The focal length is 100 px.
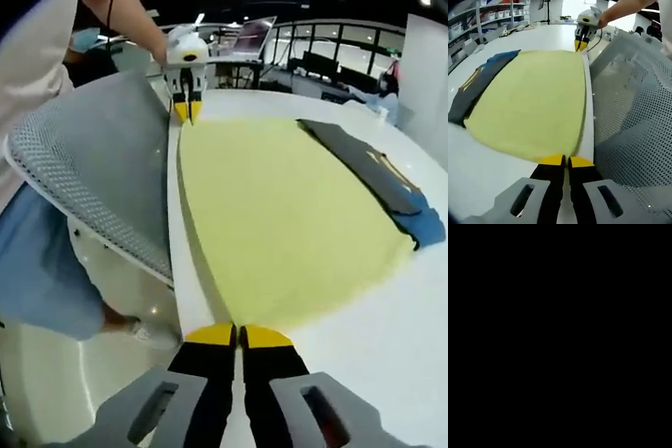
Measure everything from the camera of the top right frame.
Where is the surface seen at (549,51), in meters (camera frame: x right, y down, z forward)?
(-0.042, -0.231, 0.326)

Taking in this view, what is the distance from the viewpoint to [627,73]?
0.15 meters

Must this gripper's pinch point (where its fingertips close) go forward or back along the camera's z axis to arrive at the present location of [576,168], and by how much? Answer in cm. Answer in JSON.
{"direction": "back", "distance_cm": 4.4}

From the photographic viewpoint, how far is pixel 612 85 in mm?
177

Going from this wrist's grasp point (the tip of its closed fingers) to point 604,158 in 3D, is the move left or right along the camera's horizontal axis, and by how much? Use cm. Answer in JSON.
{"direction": "right", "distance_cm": 5.7}

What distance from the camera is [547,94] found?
0.19m

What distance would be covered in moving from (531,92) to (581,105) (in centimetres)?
10.2

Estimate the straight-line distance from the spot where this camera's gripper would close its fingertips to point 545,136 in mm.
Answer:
36

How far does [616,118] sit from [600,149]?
2.16 inches

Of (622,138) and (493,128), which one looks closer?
(622,138)

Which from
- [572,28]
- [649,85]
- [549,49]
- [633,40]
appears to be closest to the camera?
[649,85]

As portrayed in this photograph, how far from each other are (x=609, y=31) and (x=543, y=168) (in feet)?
18.99

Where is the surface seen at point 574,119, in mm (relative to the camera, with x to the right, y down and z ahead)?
(24, 12, 158)

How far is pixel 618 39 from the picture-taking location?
0.17m

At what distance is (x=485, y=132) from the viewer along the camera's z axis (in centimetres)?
13.7

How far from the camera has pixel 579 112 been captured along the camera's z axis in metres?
0.17

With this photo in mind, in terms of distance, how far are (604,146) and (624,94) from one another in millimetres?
95

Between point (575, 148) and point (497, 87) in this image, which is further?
point (497, 87)

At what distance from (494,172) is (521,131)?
0.08m

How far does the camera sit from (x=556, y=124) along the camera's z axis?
153 millimetres

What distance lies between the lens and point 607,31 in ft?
11.26

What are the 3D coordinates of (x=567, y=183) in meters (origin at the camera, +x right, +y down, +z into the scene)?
(0.008, 0.092, 0.103)

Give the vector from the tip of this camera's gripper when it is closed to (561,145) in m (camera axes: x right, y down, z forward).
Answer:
(-0.005, -0.005, 0.006)

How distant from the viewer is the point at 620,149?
10.9cm

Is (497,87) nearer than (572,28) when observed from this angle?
Yes

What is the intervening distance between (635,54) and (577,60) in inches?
7.06

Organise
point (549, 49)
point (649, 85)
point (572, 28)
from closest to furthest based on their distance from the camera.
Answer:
1. point (649, 85)
2. point (549, 49)
3. point (572, 28)
